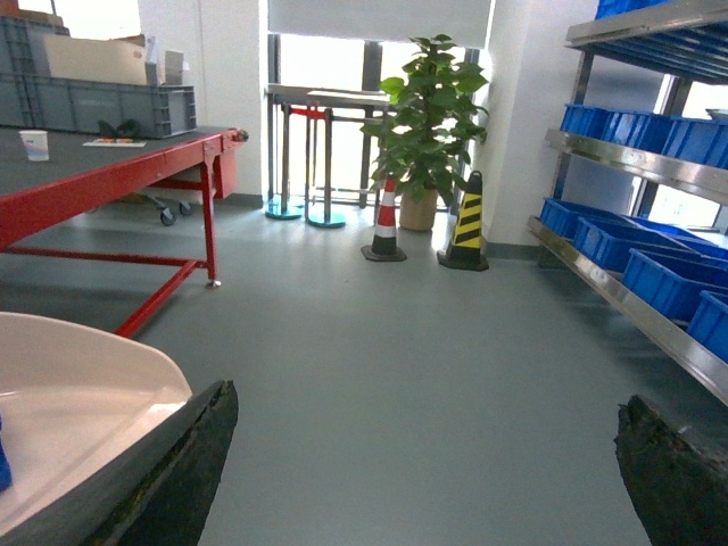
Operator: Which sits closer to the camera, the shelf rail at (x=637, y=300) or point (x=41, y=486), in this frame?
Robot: point (x=41, y=486)
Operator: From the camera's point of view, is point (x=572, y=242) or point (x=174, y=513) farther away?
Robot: point (x=572, y=242)
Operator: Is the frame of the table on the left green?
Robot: No, the frame of the table on the left is red.
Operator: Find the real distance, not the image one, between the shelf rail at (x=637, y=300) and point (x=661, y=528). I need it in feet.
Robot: 6.8 ft
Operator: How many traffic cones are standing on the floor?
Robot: There are two traffic cones on the floor.
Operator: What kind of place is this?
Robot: An indoor workshop or warehouse
